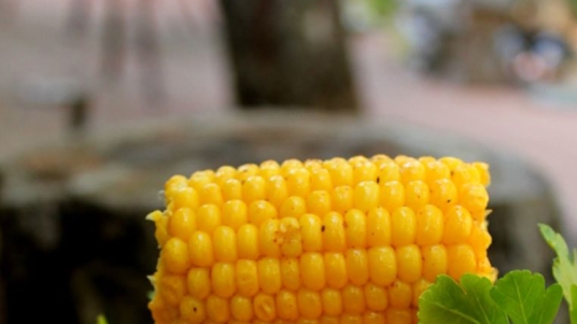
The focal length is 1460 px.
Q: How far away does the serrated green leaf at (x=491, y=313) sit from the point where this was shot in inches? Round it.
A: Around 14 inches.
